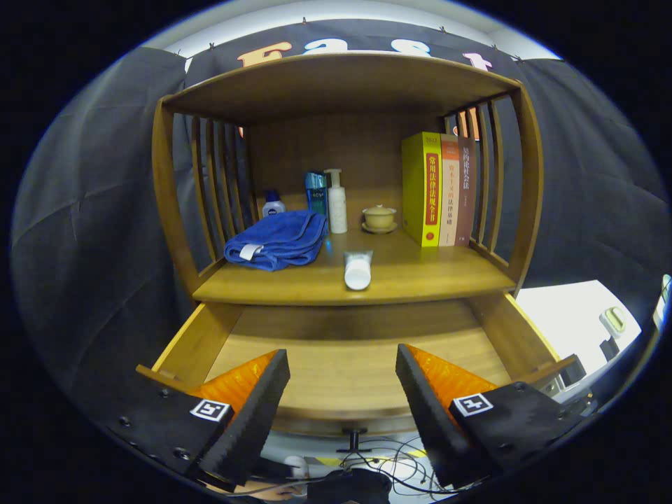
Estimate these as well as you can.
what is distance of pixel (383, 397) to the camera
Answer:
27.8 cm
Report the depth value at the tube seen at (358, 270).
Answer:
33.7 cm
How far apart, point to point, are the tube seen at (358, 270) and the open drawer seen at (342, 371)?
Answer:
20.1 cm
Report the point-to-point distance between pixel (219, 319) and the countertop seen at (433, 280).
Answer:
41.5 cm
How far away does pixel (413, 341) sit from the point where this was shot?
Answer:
38.5 cm
